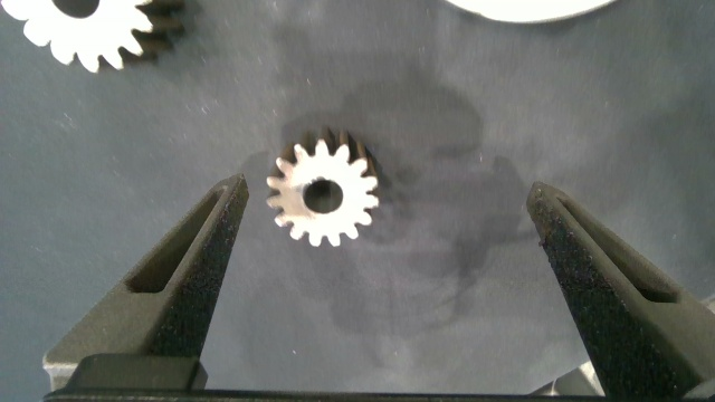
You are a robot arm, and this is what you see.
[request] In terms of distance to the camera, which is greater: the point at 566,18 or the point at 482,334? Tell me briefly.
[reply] Probably the point at 482,334.
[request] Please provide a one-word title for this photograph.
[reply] Machinery
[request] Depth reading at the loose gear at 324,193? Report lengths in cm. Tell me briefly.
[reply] Depth: 14.5cm.
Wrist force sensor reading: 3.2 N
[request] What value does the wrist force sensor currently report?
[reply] The wrist force sensor reports 3.2 N.
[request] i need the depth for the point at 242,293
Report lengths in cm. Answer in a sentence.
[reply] It's about 18.1cm away.
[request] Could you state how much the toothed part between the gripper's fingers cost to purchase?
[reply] The purchase cost of that part cannot be determined from the photograph.
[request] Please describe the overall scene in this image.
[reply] The image shows a dark, speckled surface viewed from above, with two dark gripper fingers extending in from the lower left and lower right. A pale gear with a round central hole lies between them, and part of another gear is visible at the upper left. The edge of a white, rounded object appears at the top of the frame.
